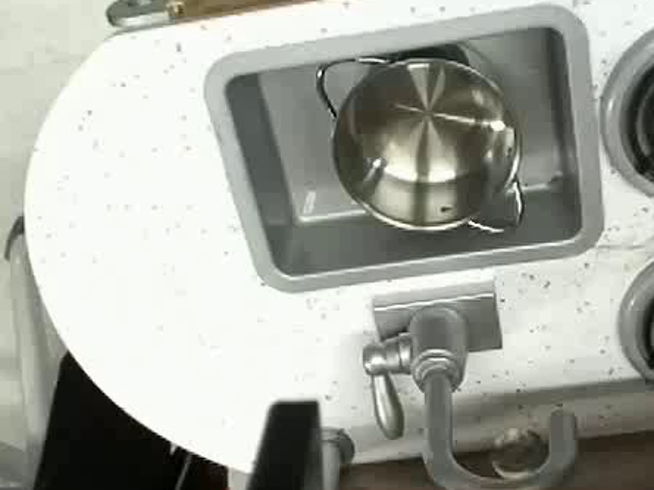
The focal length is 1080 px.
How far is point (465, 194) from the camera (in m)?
0.764
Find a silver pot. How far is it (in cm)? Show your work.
Location: (423, 150)
Edge pixels: (332, 154), (518, 136)
Apparent size = √((518 − 332)² + (154 − 136)²) = 187 px
Actual size ≈ 13.1 cm
Distance from the camera = focal length × actual size ÷ apparent size = 1080 × 13.1 ÷ 187 = 75.7 cm
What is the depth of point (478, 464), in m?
0.850
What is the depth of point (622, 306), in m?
0.799
